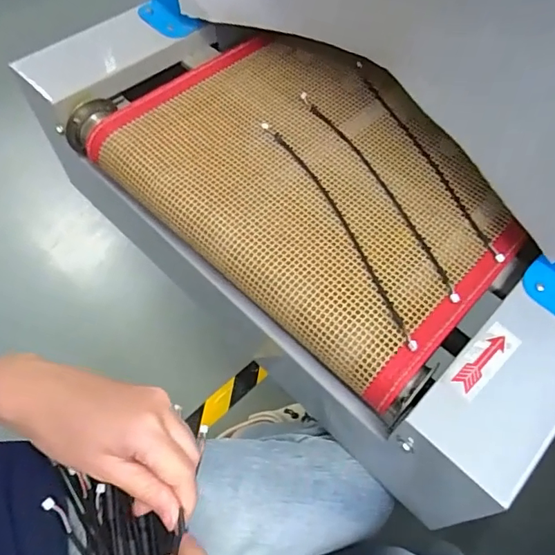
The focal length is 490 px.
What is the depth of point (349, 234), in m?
0.443
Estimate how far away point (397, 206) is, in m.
0.469
